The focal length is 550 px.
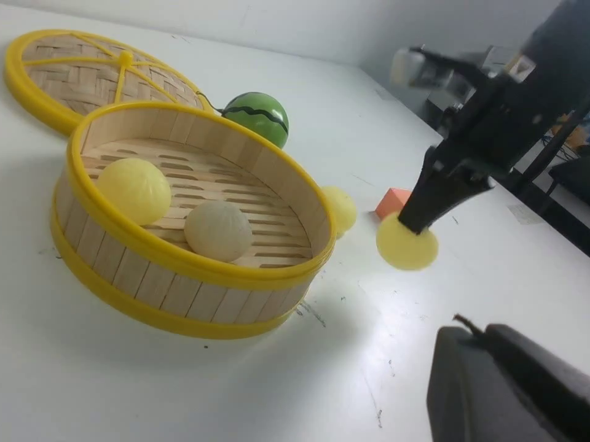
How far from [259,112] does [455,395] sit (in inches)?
19.73

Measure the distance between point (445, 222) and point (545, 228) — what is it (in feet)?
0.860

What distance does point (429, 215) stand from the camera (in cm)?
46.3

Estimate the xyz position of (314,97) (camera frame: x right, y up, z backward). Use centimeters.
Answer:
(3.3, 20.4, -92.6)

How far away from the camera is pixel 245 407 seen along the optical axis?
0.358 m

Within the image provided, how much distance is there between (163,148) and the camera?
505 millimetres

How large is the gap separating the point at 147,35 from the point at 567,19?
0.607 meters

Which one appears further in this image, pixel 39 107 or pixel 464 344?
pixel 39 107

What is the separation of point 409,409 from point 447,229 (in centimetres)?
35.4

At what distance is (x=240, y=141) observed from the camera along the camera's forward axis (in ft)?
1.739

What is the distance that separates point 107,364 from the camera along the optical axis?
335 mm

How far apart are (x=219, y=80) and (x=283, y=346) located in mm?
491

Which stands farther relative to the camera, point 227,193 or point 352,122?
point 352,122

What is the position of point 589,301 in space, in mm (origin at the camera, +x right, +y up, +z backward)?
(385, -106, -757)

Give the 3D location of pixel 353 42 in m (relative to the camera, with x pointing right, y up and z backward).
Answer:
(0.115, 0.359, -1.128)

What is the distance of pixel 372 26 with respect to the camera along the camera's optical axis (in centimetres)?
112.8

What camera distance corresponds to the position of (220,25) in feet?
2.945

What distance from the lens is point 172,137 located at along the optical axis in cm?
51.6

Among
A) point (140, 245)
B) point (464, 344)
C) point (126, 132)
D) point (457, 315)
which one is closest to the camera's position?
point (464, 344)

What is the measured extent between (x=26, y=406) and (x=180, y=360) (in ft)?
0.329

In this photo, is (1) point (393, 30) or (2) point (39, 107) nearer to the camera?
(2) point (39, 107)

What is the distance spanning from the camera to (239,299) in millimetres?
374

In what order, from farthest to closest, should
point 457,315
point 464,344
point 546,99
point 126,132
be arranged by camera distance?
point 457,315
point 126,132
point 546,99
point 464,344
